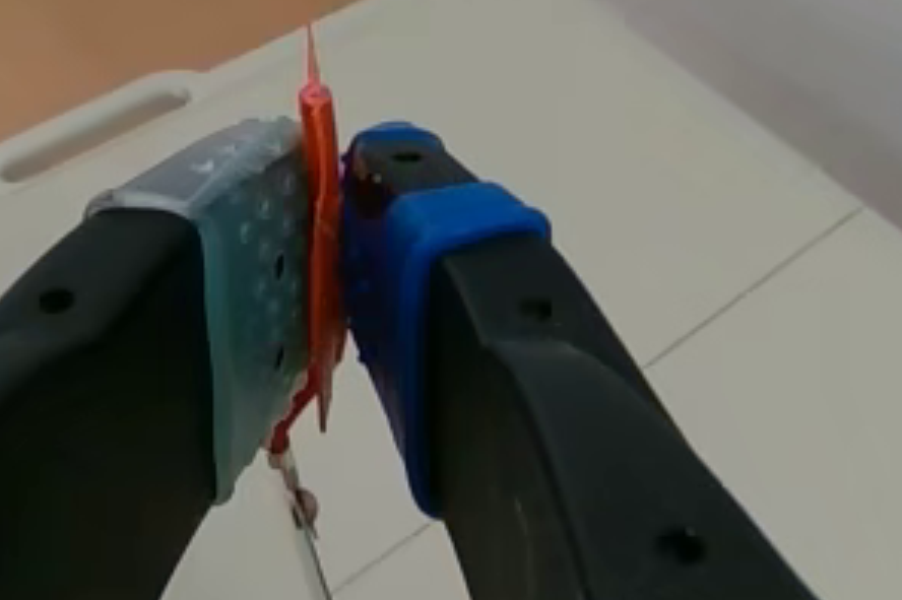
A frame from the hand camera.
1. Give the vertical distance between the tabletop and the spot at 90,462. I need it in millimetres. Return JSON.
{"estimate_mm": 360}
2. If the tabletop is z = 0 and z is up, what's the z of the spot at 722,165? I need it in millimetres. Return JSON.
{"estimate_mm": 0}
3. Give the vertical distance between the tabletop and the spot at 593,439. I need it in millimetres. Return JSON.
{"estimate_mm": 373}
